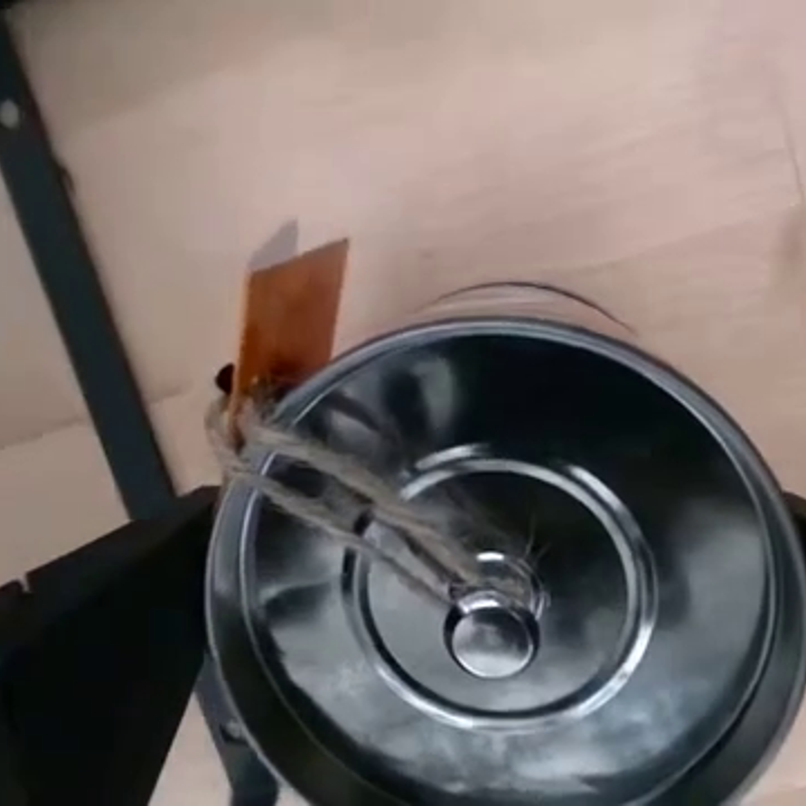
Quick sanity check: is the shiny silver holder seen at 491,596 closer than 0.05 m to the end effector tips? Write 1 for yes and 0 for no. 1
